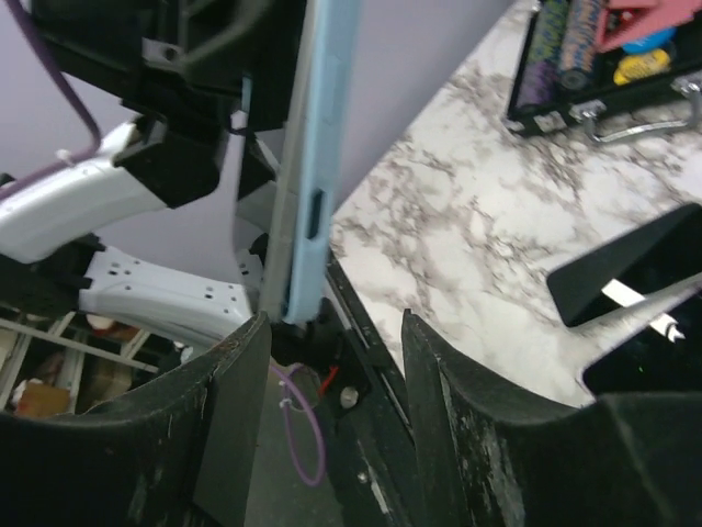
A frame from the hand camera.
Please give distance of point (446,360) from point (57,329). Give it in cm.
273.4 cm.
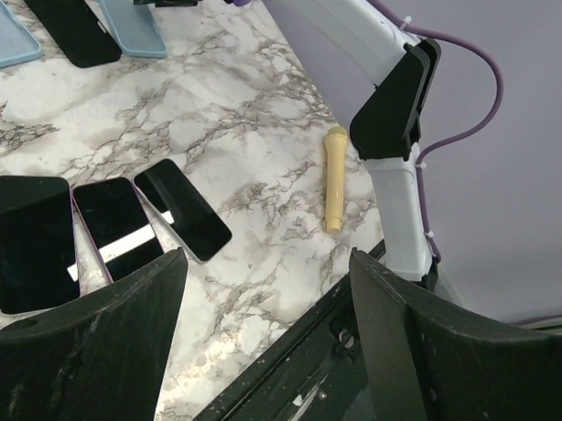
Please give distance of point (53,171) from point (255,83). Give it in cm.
40.9 cm.
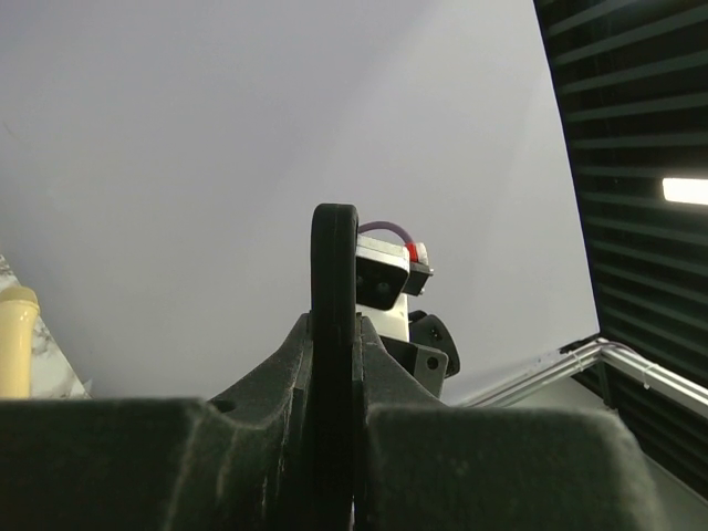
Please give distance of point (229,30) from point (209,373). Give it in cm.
57.1 cm.
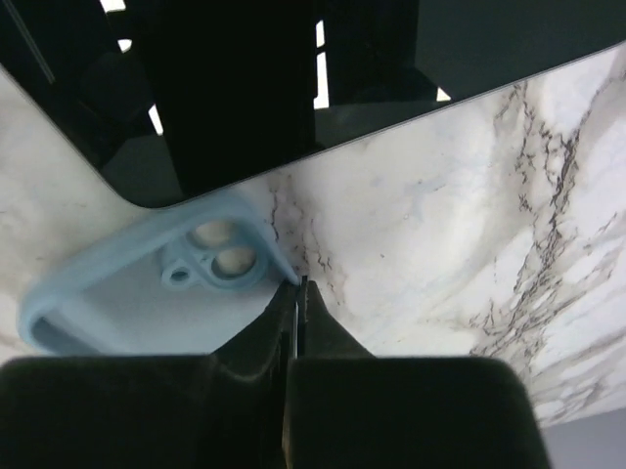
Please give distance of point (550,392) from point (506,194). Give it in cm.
28.9 cm.
